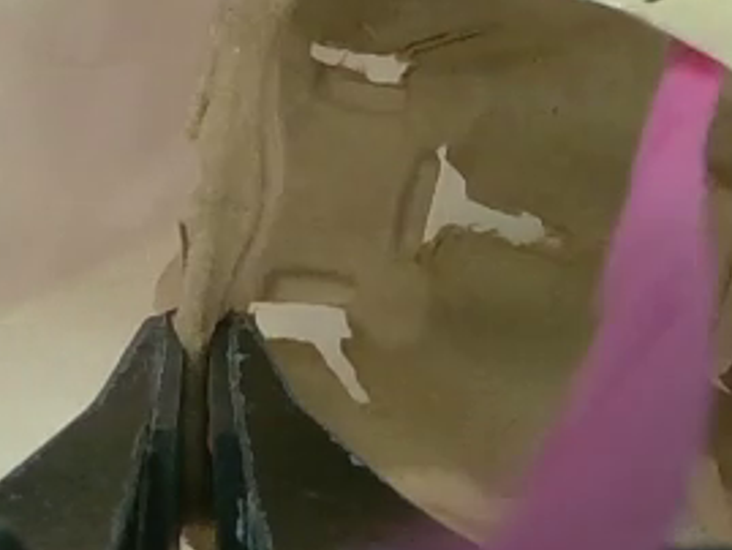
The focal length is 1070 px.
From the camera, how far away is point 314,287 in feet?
0.612

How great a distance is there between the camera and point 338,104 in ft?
0.590

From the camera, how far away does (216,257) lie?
130 millimetres

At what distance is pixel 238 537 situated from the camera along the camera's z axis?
0.074m

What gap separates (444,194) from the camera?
200 millimetres

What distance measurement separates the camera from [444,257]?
7.93 inches

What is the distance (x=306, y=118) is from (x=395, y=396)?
0.175 ft

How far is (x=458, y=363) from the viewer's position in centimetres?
19.9

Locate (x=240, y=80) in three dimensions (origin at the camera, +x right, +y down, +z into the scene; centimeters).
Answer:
(-1.5, -2.4, 12.8)

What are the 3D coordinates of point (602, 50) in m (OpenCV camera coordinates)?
(0.038, -0.037, 0.180)

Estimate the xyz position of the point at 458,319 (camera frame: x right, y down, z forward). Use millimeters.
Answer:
(16, 8, 200)

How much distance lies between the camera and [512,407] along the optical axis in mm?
197

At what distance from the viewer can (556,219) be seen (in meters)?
0.197
